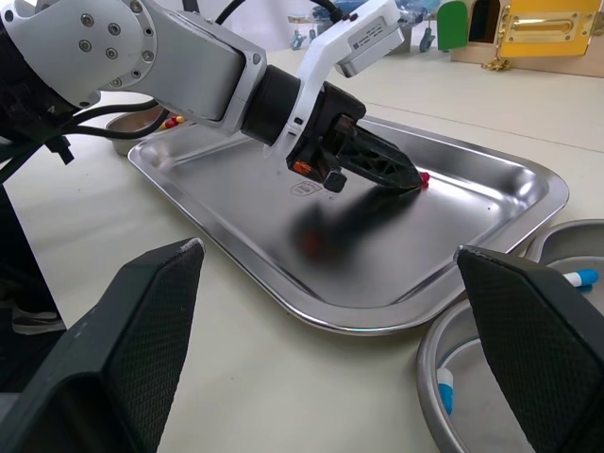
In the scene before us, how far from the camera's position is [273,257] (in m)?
0.233

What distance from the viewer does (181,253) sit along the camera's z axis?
0.086 meters

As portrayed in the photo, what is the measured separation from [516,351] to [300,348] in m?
0.114

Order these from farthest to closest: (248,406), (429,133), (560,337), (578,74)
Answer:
(578,74) → (429,133) → (248,406) → (560,337)

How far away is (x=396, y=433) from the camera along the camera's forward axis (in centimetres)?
13.9

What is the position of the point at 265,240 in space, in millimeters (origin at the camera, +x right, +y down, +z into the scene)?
(-23, 9, 249)

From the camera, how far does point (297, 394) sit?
15.7cm

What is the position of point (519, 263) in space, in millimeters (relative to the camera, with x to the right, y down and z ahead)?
(49, 8, 80)

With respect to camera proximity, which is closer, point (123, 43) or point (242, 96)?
point (123, 43)

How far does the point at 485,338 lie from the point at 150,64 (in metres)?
0.199

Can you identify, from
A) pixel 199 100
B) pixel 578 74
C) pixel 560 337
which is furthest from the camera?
pixel 578 74

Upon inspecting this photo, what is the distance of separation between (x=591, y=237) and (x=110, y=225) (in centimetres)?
31.9

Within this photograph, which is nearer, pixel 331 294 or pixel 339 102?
pixel 331 294

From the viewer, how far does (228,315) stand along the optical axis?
0.642 ft

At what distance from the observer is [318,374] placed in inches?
6.42

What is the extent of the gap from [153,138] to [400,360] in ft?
1.029

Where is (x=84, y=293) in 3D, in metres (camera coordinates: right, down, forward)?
(-0.130, 0.041, 0.221)

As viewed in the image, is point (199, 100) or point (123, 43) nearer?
point (123, 43)

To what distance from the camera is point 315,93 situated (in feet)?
0.722

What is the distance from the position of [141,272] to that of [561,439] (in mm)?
83

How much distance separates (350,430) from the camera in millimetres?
142

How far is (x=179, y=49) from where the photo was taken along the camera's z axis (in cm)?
19.7

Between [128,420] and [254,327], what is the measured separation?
130 mm
